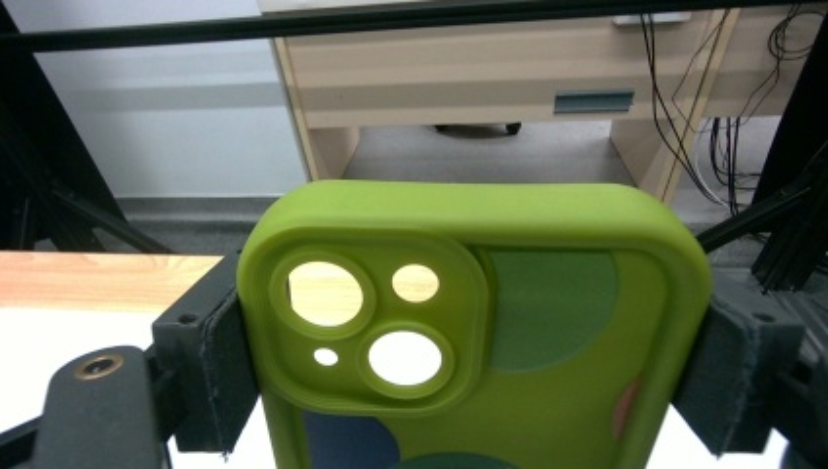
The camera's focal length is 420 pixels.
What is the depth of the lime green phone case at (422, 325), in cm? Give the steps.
Actual size ≈ 8.0 cm
Edges: (247, 325), (698, 325)
Size in the image = 698 − 247 = 451 px
Distance from the camera = focal length × actual size / size in the image = 420 × 8.0 / 451 = 7.5 cm
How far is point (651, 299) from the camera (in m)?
0.073
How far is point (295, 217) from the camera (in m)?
0.070
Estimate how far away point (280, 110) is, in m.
1.337
